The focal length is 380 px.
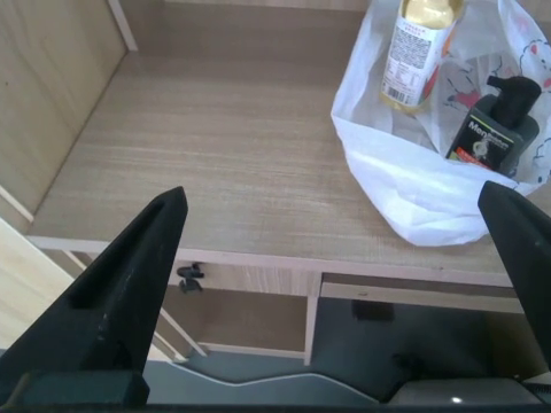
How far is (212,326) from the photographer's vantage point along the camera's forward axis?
3.029ft

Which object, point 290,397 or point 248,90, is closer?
point 248,90

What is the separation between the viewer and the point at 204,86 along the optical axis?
0.537m

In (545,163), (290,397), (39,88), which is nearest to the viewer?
(545,163)

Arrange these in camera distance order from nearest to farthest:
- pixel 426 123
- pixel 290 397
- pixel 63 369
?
pixel 63 369
pixel 426 123
pixel 290 397

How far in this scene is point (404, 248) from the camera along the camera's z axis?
38.2cm

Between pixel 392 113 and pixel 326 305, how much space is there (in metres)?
0.701

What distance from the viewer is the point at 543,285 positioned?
0.299 feet

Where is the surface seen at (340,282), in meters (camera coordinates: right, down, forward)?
(0.082, 0.096, 0.464)

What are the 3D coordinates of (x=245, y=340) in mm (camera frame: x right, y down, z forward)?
(-71, 324, 907)

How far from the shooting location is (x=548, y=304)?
0.089 meters

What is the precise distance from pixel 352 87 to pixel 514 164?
0.186m

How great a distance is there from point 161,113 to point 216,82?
0.303 ft

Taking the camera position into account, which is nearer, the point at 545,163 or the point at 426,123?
the point at 545,163

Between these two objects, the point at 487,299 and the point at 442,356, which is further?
the point at 442,356

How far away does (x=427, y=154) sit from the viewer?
343mm

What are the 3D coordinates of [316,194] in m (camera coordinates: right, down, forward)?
(0.047, -0.013, 0.425)

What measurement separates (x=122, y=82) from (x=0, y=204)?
0.798 ft

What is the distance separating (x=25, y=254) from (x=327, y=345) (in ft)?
2.495

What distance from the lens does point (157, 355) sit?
0.888 metres

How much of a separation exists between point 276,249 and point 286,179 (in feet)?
0.302

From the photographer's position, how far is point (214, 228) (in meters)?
0.403

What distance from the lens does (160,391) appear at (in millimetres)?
954
